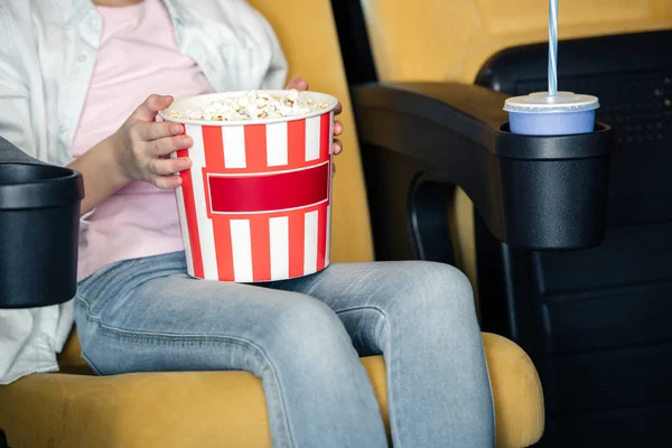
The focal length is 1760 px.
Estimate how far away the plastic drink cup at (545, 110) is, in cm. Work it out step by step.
Edges: (502, 107), (599, 107)
Real span ≈ 9.4 cm
Span in pixels = 599 - 502 = 97 px
Distance = focal length * real span / span in pixels = 1760 * 9.4 / 97 = 170.6 cm
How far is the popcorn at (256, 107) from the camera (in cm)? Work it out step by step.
Edges: (161, 113), (328, 101)
Real span ≈ 16.7 cm
Span in pixels = sqrt((328 - 161)^2 + (113 - 101)^2) = 167 px
Distance = focal length * real span / span in pixels = 1760 * 16.7 / 167 = 176.0 cm
